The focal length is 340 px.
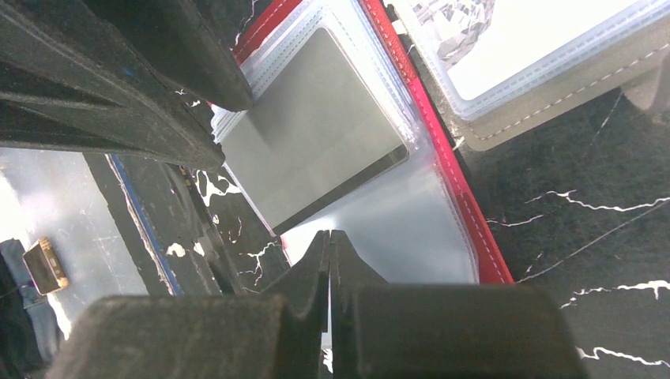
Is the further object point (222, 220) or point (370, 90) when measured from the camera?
point (222, 220)

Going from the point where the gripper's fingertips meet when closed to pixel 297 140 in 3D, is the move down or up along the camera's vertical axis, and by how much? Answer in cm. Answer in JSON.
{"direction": "up", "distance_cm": 3.9}

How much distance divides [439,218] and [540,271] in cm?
3.9

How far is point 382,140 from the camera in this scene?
12.2cm

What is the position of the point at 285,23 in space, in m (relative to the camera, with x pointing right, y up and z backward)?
(-0.019, 0.064, -0.128)

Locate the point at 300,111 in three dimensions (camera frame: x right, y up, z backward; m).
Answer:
(-0.014, 0.032, -0.135)

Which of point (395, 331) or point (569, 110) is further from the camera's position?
point (569, 110)

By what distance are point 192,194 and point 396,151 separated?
0.169 meters

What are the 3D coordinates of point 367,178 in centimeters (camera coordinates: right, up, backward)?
(1.2, 0.6, -13.1)

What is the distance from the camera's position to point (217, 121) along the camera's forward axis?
164 millimetres

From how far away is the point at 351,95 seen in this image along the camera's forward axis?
0.400 ft

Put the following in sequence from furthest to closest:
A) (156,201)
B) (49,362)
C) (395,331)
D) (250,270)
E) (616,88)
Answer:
(49,362)
(156,201)
(250,270)
(616,88)
(395,331)

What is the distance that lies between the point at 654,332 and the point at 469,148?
7.9 centimetres

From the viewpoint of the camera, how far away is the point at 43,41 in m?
0.079

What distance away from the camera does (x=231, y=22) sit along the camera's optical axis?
0.546 ft

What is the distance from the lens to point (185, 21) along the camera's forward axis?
113 millimetres

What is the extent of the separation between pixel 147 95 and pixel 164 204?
0.191 metres

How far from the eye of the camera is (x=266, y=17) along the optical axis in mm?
143

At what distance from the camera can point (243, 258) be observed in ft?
0.721

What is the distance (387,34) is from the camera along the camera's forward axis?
0.117 metres

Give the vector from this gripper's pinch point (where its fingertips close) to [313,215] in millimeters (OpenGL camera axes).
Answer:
(-2, 8, -2)

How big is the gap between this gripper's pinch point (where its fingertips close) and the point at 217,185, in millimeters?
94

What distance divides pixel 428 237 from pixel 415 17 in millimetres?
75

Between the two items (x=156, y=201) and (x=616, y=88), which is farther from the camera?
(x=156, y=201)

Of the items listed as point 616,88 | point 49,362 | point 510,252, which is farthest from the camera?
point 49,362

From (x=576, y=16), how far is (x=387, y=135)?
0.060m

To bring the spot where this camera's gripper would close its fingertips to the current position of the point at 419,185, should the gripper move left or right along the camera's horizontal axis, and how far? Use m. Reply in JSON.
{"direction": "right", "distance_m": 0.038}
